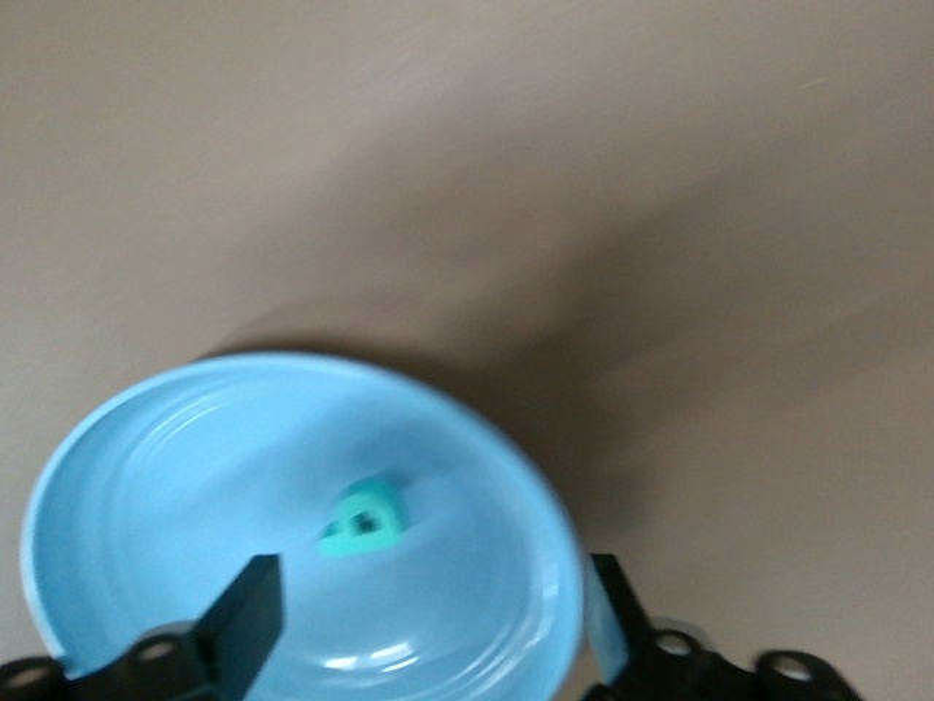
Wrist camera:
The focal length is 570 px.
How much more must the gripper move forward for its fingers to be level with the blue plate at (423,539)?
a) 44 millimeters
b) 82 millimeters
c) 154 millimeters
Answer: a)
